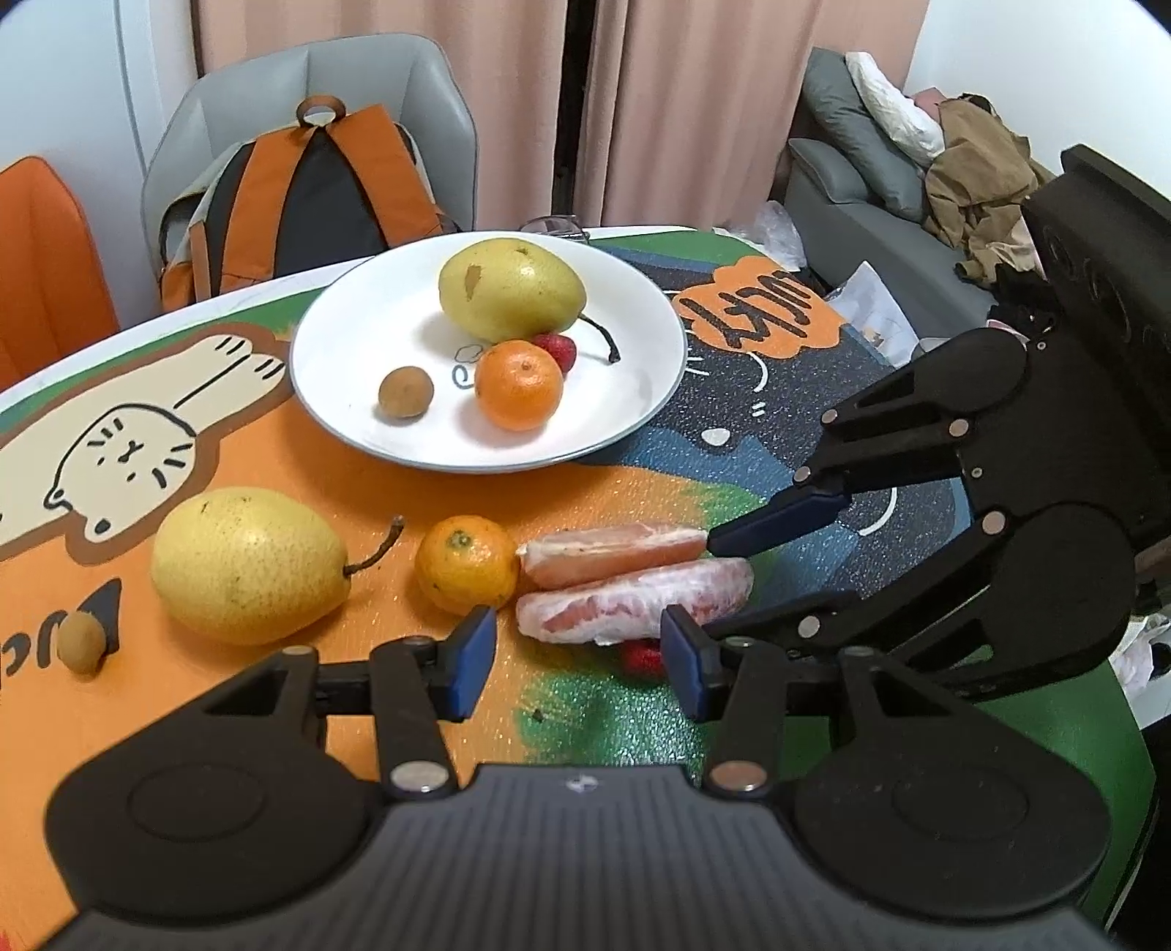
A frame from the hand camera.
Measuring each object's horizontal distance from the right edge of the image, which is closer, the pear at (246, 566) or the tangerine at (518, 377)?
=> the tangerine
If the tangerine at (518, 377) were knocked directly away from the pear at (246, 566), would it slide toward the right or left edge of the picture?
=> right
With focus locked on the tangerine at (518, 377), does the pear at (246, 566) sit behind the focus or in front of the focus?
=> in front of the focus
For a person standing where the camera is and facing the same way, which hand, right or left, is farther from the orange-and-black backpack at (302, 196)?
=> right
